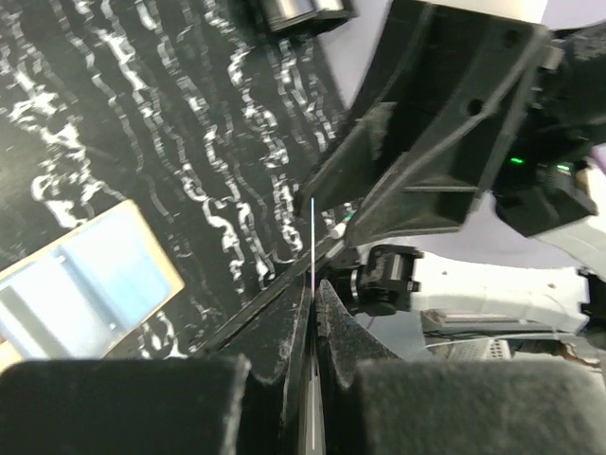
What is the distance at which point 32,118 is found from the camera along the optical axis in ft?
1.146

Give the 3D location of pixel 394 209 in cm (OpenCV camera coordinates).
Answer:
(4.1, -0.8, 18.1)

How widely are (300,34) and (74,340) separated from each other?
0.550 metres

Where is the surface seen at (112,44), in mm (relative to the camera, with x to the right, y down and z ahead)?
(-190, -183, 414)

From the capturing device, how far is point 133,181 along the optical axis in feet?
1.343

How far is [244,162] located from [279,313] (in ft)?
1.452

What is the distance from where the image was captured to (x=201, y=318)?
1.458ft

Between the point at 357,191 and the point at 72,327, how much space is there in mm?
264

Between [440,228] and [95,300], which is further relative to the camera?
[95,300]

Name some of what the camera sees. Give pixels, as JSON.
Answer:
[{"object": "card", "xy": [312, 232]}]

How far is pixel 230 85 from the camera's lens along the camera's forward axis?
531 millimetres

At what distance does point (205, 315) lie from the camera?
17.69 inches

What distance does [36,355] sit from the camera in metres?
0.312

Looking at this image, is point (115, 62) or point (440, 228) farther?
point (115, 62)

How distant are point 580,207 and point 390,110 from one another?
18.3cm

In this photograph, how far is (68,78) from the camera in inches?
14.81

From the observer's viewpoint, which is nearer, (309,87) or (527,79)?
(527,79)

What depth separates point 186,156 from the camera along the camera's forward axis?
0.462 metres
